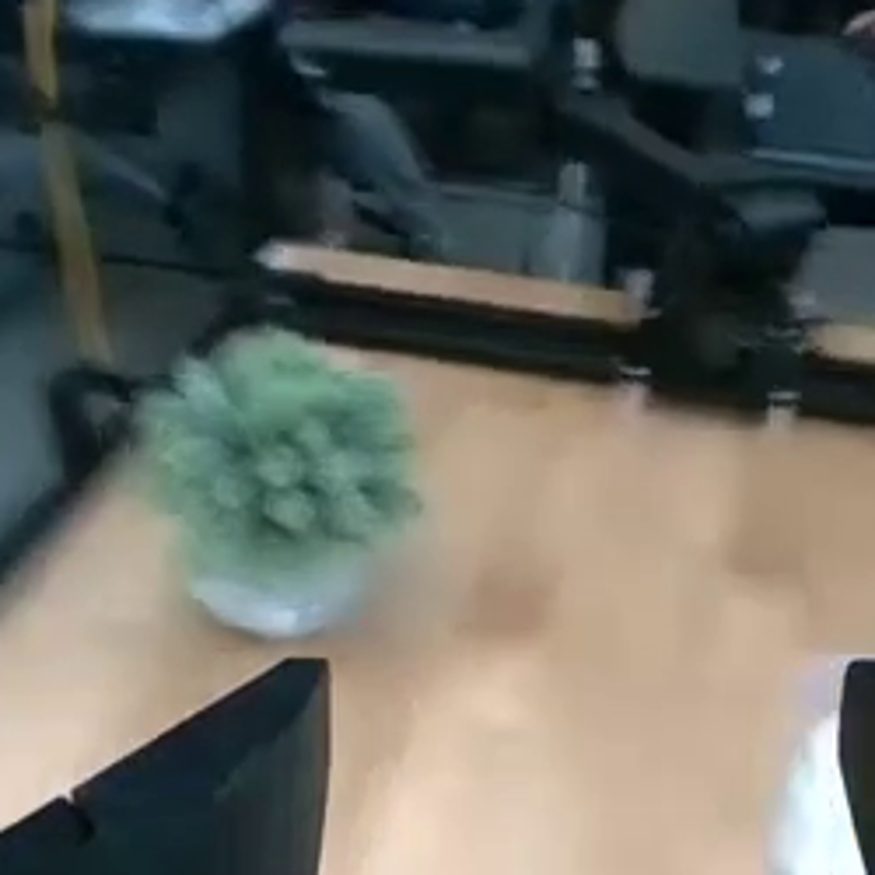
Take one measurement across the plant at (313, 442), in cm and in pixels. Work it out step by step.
Real size ≈ 13.2 cm
Endpoints: (155, 485), (405, 418)
Apparent size = √((405 - 155)² + (485 - 418)²) = 259 px
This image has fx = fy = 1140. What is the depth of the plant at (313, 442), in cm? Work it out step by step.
Depth = focal length · real size / apparent size = 1140 · 13.2 / 259 = 58.1 cm
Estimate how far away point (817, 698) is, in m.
0.600
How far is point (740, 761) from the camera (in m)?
0.562
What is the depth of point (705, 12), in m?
0.878
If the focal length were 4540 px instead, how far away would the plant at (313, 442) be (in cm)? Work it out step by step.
Depth = focal length · real size / apparent size = 4540 · 13.2 / 259 = 231.4 cm
